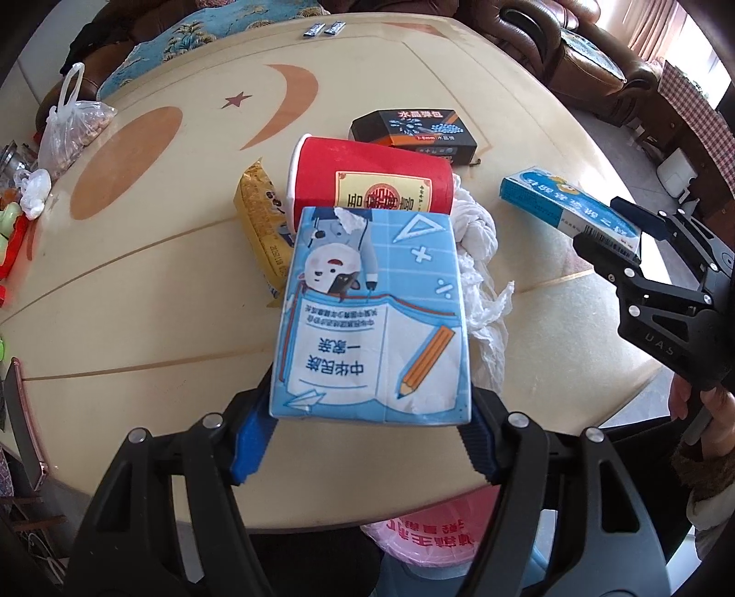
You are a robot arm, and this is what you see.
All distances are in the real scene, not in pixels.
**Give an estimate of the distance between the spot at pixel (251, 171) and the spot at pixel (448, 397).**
7.0 inches

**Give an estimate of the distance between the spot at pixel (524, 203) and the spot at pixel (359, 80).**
9.3 inches

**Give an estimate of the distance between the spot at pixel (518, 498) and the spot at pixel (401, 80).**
14.5 inches

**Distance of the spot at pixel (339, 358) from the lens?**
3.3 inches

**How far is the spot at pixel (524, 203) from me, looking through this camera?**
6.8 inches

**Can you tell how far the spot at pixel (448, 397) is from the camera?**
3.2 inches

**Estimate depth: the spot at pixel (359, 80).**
10.1 inches

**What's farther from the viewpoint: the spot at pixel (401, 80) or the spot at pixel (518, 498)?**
the spot at pixel (401, 80)

